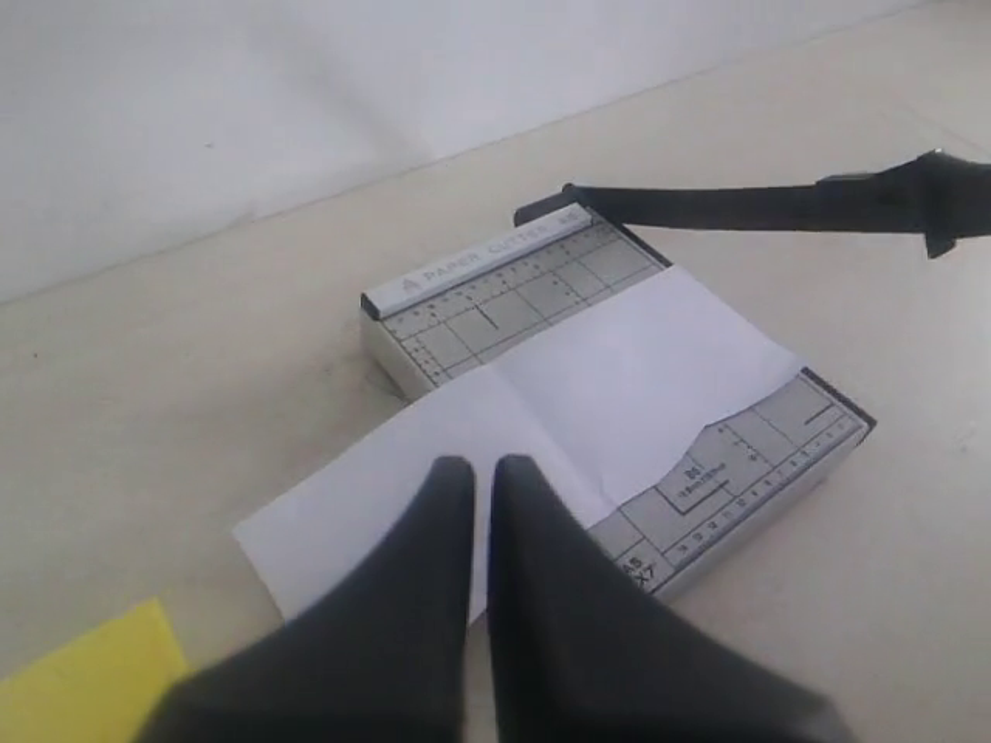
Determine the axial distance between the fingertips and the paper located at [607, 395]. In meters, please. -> 0.252
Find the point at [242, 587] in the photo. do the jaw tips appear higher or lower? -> higher
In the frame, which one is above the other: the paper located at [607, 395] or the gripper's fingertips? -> the paper located at [607, 395]
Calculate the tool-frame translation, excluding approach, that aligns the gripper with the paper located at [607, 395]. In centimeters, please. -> 6.9 to the right, 9.6 down
